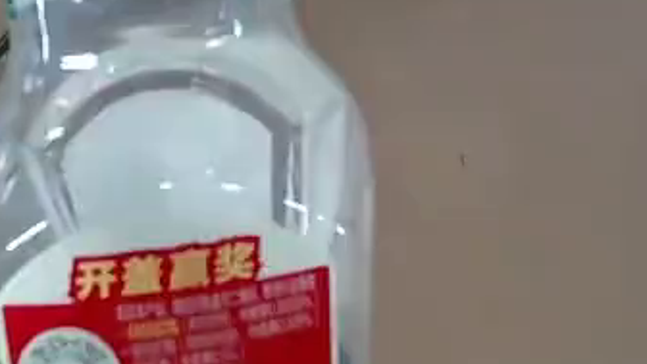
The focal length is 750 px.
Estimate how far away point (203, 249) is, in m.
0.093
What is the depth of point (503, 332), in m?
0.547
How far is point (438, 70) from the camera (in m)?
0.517
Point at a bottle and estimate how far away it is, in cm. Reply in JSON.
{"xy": [168, 178], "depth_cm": 9.6}
